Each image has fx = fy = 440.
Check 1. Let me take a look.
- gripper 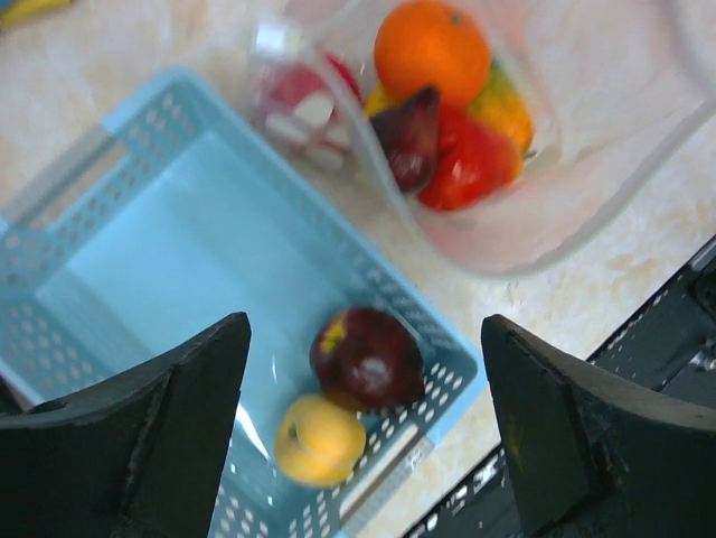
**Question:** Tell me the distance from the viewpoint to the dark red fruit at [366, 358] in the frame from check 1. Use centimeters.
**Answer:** 29.7 centimeters

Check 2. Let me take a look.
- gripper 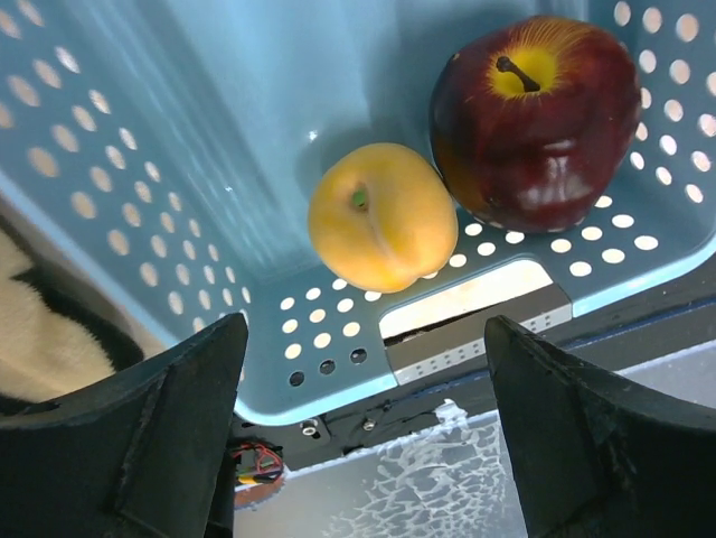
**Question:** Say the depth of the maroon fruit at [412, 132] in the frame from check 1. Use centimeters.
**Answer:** 24.0 centimeters

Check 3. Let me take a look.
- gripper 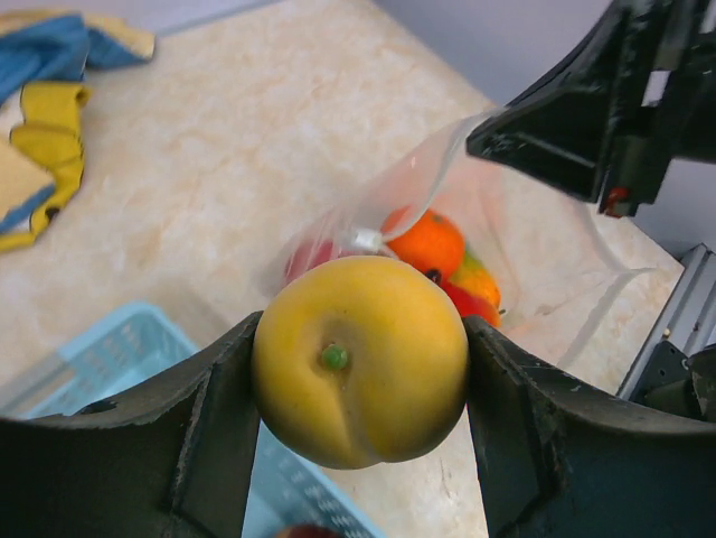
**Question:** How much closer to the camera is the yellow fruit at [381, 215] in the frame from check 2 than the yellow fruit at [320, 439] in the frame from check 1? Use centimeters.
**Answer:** 13.2 centimeters

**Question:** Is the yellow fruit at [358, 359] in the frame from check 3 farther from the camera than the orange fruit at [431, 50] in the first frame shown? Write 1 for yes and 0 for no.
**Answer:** 0

